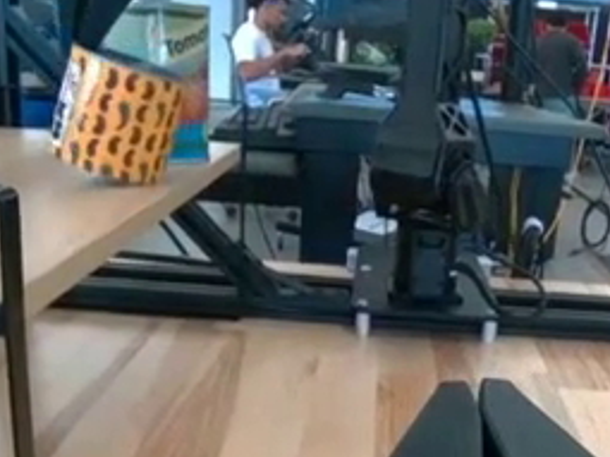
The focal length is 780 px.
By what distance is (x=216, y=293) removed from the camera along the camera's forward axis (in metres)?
0.66

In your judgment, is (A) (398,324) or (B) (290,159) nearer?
(A) (398,324)

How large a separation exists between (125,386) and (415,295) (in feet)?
0.83

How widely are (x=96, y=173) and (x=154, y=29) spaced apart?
0.13m

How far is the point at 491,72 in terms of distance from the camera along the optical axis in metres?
1.50

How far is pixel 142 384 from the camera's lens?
1.749 feet

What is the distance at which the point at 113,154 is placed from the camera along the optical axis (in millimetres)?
408

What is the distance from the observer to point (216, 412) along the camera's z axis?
0.49 meters

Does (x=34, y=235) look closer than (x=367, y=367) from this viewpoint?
Yes

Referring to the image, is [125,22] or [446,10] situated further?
[446,10]

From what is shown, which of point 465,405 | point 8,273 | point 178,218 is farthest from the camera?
point 178,218

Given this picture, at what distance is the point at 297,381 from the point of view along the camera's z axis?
543 mm

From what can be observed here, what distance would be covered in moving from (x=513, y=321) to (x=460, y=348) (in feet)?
0.21

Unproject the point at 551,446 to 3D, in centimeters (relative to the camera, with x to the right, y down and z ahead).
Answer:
(2.6, 2.3, 7.9)

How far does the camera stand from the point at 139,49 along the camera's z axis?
497 millimetres

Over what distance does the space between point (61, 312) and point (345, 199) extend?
0.52 m

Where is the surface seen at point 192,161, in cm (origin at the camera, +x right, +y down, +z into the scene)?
(-7.0, -4.2, 51.7)

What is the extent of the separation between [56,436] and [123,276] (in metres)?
0.26

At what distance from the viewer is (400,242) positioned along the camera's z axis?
2.155ft

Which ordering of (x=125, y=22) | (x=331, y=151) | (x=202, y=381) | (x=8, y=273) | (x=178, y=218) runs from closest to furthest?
1. (x=8, y=273)
2. (x=125, y=22)
3. (x=202, y=381)
4. (x=178, y=218)
5. (x=331, y=151)

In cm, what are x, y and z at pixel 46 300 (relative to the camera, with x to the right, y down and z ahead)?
(-8.6, 2.5, 27.0)

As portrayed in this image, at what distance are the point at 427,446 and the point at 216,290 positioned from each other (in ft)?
1.94

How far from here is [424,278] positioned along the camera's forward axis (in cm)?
65.2
